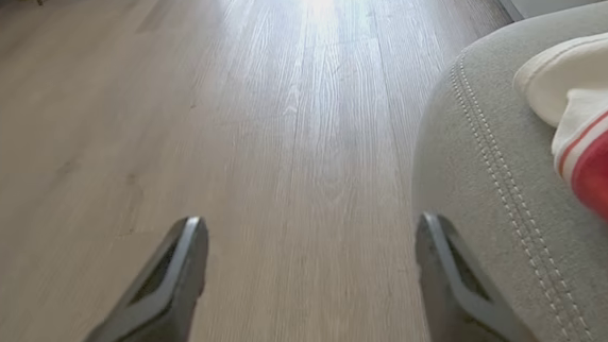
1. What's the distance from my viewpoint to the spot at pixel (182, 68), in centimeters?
131.1
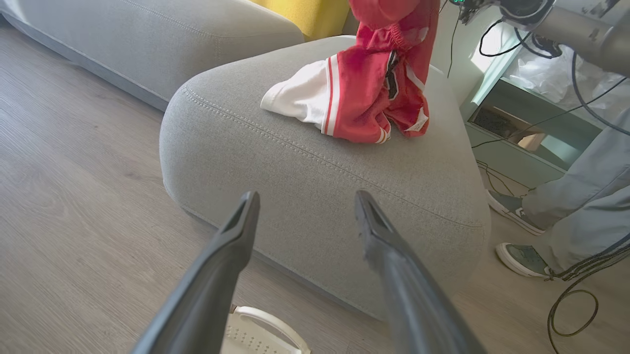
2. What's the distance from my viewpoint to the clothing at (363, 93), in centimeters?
33.2
